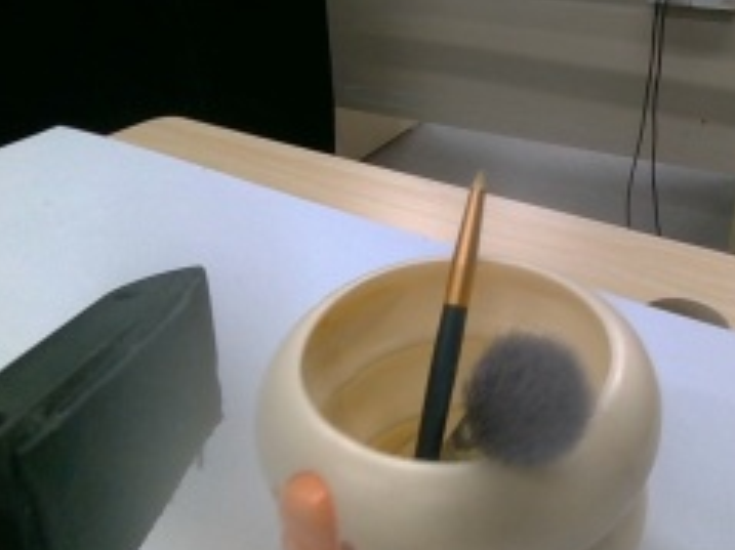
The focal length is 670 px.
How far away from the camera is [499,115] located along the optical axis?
1527mm

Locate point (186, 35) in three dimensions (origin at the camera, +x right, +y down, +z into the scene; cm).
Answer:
(-28.7, -38.7, 111.6)

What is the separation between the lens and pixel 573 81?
137.5cm

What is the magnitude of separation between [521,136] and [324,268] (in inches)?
48.90

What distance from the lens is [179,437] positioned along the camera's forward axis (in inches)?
3.27

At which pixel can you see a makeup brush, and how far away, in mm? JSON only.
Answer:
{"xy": [530, 397], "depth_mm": 116}

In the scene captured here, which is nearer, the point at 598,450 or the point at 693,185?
the point at 598,450

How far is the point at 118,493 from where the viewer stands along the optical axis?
7.3 centimetres

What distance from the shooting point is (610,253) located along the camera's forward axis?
40.1 centimetres

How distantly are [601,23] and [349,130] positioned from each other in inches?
34.88

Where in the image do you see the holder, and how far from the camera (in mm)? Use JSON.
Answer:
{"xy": [459, 490], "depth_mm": 134}

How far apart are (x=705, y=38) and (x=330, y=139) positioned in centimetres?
79.9

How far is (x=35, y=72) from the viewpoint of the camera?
0.94 meters

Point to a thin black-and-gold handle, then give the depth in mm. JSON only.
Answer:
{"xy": [450, 324], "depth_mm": 178}

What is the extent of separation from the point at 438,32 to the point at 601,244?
1.23m

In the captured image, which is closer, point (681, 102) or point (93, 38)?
point (93, 38)

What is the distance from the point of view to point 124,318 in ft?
0.26

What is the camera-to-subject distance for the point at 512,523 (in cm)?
13.3

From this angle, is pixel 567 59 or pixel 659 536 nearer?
pixel 659 536

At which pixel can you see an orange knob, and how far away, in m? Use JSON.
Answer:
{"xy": [309, 520], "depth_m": 0.143}

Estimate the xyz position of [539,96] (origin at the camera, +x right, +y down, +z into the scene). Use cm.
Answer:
(38.5, -40.0, 144.1)
